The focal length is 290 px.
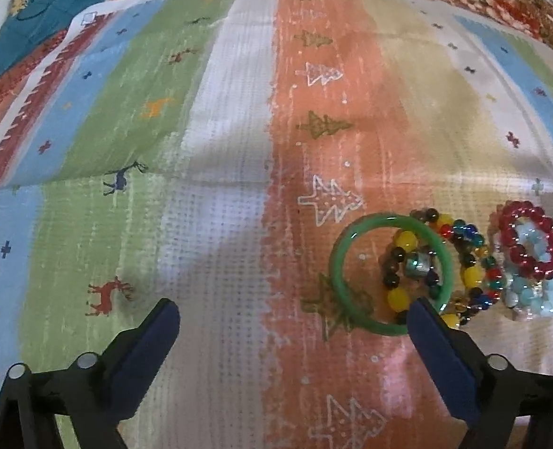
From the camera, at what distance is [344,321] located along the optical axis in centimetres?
14.9

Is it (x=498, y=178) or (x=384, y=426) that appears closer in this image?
(x=384, y=426)

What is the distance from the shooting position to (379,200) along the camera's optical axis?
181 mm

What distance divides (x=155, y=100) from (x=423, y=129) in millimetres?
232

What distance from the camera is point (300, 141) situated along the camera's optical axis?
0.660 ft

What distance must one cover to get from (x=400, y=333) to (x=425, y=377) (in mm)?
32

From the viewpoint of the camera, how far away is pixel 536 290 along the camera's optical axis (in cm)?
14.2

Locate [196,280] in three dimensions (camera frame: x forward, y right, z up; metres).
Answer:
(0.158, -0.045, -0.031)

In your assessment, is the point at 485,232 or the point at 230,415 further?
the point at 485,232

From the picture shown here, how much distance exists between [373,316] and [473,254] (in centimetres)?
8.5

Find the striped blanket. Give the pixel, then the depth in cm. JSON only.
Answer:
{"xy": [241, 109], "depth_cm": 21.5}

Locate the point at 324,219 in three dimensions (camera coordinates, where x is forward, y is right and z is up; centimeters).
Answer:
(17.6, 2.9, 0.3)

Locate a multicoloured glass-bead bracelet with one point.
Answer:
[477,269]

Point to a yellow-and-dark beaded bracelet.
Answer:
(402, 241)

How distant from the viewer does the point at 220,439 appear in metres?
0.116

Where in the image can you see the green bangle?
(336, 267)

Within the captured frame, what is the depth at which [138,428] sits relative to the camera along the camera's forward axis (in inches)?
4.59

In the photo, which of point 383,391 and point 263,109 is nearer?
point 383,391

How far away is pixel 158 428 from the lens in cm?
11.7

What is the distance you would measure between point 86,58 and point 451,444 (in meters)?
0.544

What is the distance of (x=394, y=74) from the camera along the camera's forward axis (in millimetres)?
240
